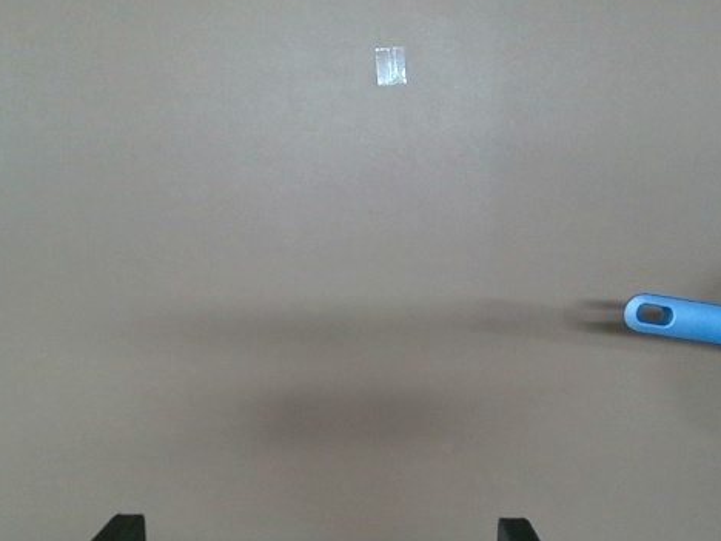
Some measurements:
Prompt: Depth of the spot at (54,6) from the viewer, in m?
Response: 0.512 metres

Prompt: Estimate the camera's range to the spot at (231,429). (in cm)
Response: 55.9 centimetres

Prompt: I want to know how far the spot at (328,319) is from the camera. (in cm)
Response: 54.5 centimetres

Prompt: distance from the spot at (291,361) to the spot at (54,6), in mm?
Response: 365 millimetres

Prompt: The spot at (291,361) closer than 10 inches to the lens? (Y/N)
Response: N

